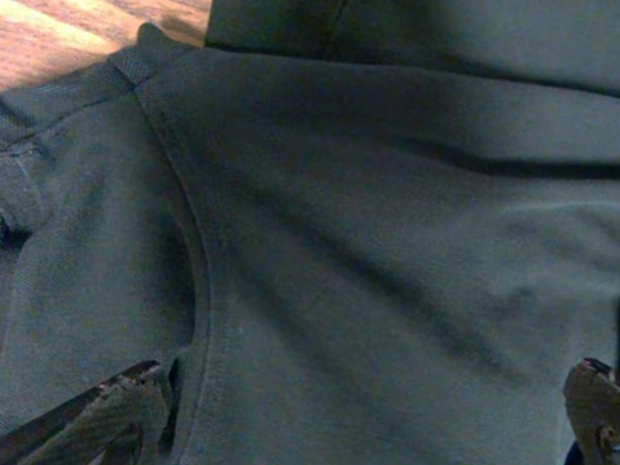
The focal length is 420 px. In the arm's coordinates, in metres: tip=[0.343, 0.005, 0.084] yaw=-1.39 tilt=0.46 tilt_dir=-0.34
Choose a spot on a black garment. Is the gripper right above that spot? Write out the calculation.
Black garment: at (373, 235)
Spot straight below the gripper: (316, 296)
Offset right in the image ≈ 0.026 m
Offset up in the image ≈ 0.027 m
Image right, in the arm's axes = (cos(yaw), sin(yaw)) = (cos(-1.39), sin(-1.39)) = (0.180, -0.984)
Image up, in the arm's axes = (-sin(yaw), cos(yaw)) = (0.984, 0.180)
Move = offset right · image right + offset up · image up = 0.026 · (0.180, -0.984) + 0.027 · (0.984, 0.180) = (0.031, -0.021) m
Goal = tip + move = (0.343, 0.005) + (0.031, -0.021) = (0.374, -0.016) m
Length of the move = √(0.031² + (-0.021)²) = 0.037 m
Lined up (within 0.02 m)? 0.037 ≥ 0.02, so no
